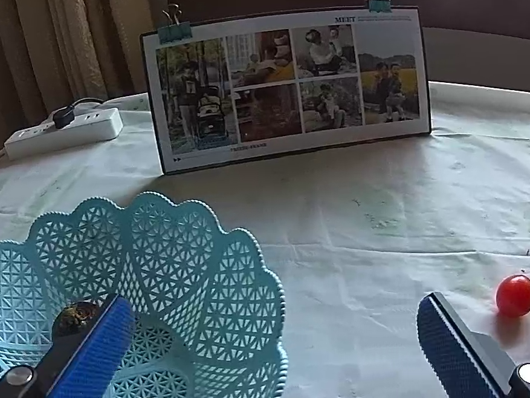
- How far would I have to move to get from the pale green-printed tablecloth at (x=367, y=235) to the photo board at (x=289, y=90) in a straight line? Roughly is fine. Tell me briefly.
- 7 in or so.
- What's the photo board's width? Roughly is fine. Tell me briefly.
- Maybe 6 in.
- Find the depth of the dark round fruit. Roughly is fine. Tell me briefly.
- The dark round fruit sits about 7 in away.
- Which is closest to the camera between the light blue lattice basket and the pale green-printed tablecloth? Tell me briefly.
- The light blue lattice basket is nearer the lens.
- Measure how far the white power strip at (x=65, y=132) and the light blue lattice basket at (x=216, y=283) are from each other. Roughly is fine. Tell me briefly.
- Best guess: 15 in.
